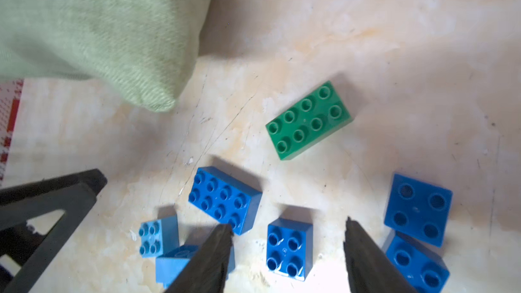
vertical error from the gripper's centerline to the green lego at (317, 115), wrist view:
up 1.7 centimetres
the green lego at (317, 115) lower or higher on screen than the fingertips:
higher
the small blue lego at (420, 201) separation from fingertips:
8.9 centimetres
